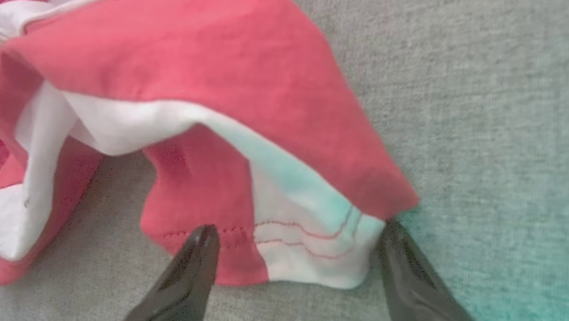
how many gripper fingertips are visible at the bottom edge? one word Two
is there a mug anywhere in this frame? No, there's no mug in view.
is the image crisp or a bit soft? a bit soft and hazy
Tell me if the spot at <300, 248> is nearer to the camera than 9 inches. Yep.
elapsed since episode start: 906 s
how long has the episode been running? 906 s
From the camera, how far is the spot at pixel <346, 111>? ~3.3 inches.
